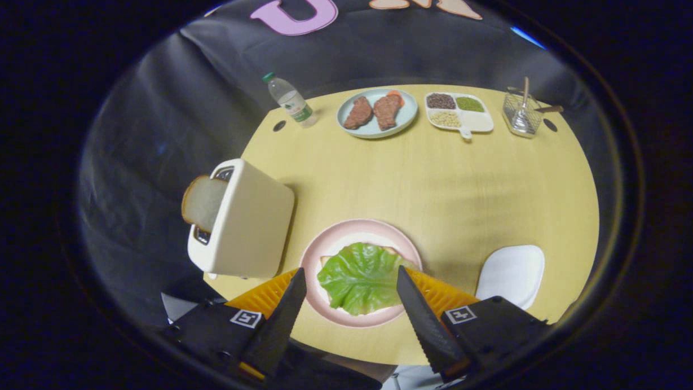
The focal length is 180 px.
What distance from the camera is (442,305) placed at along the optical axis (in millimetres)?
74

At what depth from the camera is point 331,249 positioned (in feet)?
1.016

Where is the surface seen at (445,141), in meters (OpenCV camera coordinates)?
(0.210, -0.132, 0.340)

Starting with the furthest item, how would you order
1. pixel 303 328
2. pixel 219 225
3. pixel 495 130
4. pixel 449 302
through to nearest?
pixel 495 130 → pixel 303 328 → pixel 219 225 → pixel 449 302

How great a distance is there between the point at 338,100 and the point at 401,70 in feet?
0.852

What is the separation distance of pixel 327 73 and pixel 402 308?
824 millimetres

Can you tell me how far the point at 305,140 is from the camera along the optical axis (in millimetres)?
495

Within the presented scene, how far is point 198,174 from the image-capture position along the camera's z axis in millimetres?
614

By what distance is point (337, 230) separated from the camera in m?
0.313

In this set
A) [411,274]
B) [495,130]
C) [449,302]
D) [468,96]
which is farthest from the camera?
[468,96]

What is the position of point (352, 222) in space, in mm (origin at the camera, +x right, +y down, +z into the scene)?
(10, 52, 306)

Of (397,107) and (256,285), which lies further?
(397,107)

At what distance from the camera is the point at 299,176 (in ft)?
1.427

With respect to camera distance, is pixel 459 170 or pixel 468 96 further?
pixel 468 96

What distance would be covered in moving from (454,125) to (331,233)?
365 millimetres

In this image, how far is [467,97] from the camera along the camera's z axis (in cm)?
35.6

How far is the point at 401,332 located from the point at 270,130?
757 mm

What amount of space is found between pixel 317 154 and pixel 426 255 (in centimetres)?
35.7

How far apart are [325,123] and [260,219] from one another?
0.365 meters

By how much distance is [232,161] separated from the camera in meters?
0.286

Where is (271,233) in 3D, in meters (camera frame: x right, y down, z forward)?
(-0.142, 0.081, 0.321)

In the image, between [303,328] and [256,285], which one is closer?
[303,328]

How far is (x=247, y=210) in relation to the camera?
0.274 m
